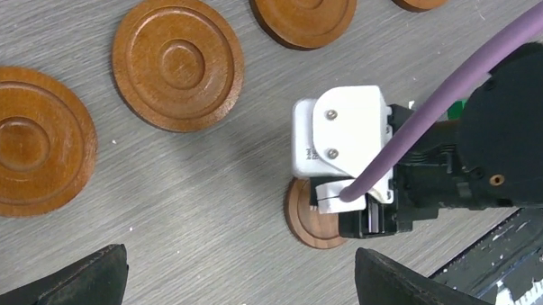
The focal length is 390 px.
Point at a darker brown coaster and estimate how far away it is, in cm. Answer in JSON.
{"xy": [11, 127], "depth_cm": 28.5}
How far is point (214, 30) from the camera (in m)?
0.326
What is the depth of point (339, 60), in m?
0.382
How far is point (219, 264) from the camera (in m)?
0.360
